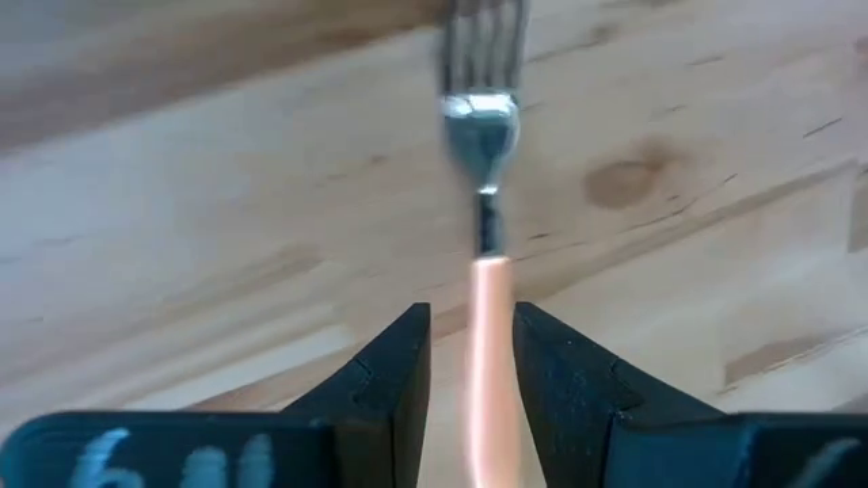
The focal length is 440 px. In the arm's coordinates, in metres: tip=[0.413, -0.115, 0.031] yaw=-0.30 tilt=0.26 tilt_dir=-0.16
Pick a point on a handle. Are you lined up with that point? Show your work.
Handle: pixel (484, 326)
Spot straight below the gripper: (436, 267)
Offset right in the picture ~ 0.016 m
Offset up in the picture ~ -0.022 m
Picture right, in the arm's axes = (cos(yaw), sin(yaw)) = (cos(-0.30), sin(-0.30)) = (0.955, -0.296)
Picture up, in the arm's axes = (-sin(yaw), cos(yaw)) = (0.296, 0.955)
Move = offset right * picture right + offset up * picture up = 0.016 * (0.955, -0.296) + (-0.022) * (0.296, 0.955) = (0.009, -0.026) m
Target = tip + move = (0.413, -0.115) + (0.009, -0.026) = (0.422, -0.141) m
Length of the move = sqrt(0.009**2 + (-0.026)**2) = 0.028 m
Lined up (within 0.02 m)? 0.028 >= 0.02, so no
